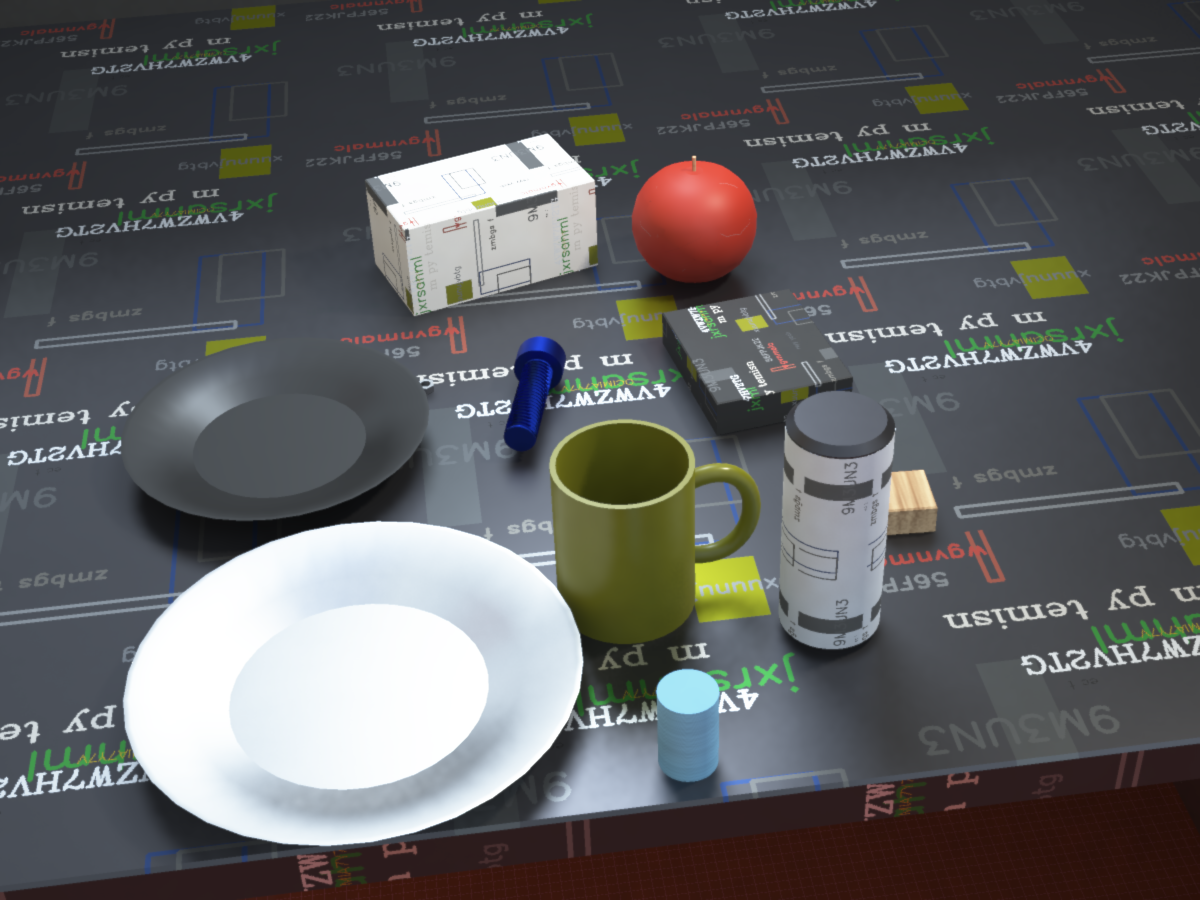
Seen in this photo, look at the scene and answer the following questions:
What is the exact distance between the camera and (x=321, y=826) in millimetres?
831

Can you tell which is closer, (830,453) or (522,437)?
(830,453)

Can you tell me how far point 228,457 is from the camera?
3.541ft

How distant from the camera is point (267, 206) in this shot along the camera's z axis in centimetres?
132.9

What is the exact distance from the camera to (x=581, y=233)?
122.6 centimetres

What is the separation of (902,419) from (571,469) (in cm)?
24.8

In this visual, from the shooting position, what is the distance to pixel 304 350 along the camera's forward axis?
1.145m

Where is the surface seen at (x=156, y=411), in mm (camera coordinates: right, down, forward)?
(-271, -24, 1099)

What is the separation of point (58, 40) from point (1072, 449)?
0.980 metres

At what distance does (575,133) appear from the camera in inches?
55.31

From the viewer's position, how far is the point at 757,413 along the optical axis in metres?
1.085

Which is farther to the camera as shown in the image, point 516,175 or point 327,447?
point 516,175

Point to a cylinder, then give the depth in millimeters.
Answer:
(688, 725), 844 millimeters

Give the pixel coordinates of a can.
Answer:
[834,518]

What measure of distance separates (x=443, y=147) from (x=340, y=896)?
77.7 centimetres

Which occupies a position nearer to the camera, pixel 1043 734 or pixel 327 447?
pixel 1043 734

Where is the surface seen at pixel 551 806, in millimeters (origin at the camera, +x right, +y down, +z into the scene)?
(-23, 170, 858)

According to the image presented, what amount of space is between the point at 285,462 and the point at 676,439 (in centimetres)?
26.7

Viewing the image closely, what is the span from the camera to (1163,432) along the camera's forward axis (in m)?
1.075
